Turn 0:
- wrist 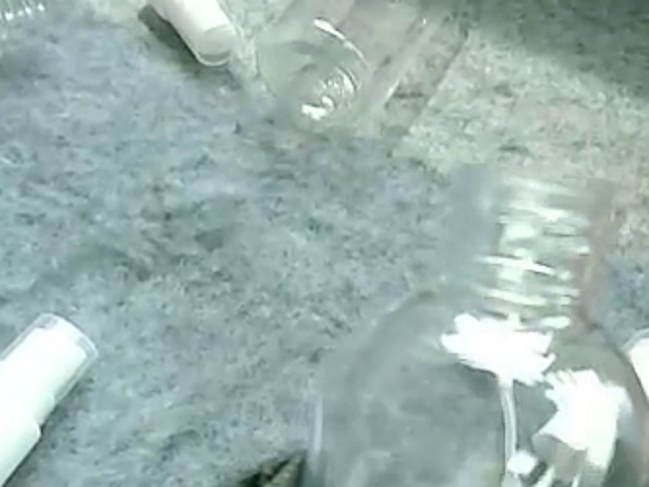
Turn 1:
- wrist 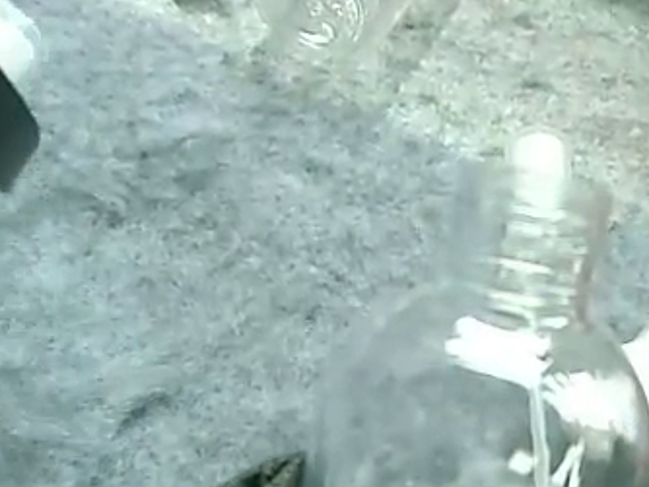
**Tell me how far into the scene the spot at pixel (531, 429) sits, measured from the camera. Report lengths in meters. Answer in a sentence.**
The distance between the lens and the spot at pixel (531, 429) is 0.100 m.

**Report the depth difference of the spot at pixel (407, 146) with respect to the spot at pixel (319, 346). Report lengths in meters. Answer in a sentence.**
Along the optical axis, the spot at pixel (407, 146) is offset behind the spot at pixel (319, 346) by 0.038 m.

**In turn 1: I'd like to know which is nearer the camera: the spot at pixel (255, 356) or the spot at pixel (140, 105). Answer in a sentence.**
Comparing the spot at pixel (255, 356) and the spot at pixel (140, 105), the smaller distance from the camera belongs to the spot at pixel (255, 356).

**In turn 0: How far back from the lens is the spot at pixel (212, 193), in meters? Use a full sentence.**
The distance from the camera to the spot at pixel (212, 193) comes out to 0.270 m.

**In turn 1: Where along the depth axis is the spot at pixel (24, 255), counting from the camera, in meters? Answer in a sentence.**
The z-distance from the camera to the spot at pixel (24, 255) is 0.214 m.

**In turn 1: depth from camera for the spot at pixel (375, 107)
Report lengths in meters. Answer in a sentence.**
The z-distance from the camera to the spot at pixel (375, 107) is 0.247 m.

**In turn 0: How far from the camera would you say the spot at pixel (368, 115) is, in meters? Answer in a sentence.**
The camera is separated from the spot at pixel (368, 115) by 0.294 m.

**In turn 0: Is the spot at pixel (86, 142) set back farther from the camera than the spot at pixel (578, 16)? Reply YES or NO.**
NO

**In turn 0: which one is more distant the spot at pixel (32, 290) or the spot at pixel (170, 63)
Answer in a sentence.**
Checking the spot at pixel (32, 290) against the spot at pixel (170, 63), the farther from the camera turns out to be the spot at pixel (170, 63).

